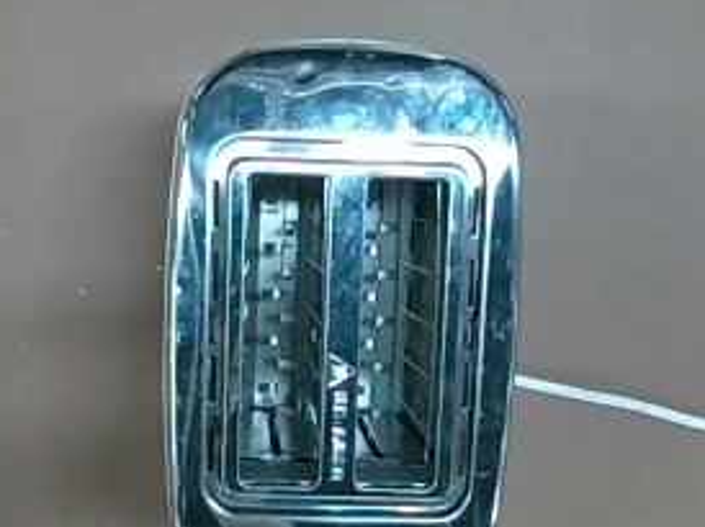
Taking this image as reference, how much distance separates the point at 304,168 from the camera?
1.400 feet

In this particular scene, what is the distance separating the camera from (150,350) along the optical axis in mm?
607

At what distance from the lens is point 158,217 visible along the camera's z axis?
60.2 centimetres

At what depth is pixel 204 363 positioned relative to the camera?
431 mm

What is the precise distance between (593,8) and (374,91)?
252 mm

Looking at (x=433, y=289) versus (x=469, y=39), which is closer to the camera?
(x=433, y=289)

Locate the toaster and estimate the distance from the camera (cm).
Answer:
(343, 325), 43.9 cm

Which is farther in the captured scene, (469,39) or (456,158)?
(469,39)

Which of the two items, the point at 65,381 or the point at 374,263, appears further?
the point at 65,381

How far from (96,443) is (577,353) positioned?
307mm

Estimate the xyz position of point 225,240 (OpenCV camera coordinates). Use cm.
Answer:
(-5.5, -1.0, 42.8)

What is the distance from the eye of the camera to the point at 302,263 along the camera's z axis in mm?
479

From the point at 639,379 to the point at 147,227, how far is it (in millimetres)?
323

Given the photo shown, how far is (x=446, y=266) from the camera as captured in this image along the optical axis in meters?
0.444

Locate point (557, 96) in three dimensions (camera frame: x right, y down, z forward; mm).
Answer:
(123, -101, 625)

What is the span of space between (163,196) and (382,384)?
0.599 ft

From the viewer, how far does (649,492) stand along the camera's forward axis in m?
0.650

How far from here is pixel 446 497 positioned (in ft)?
1.481
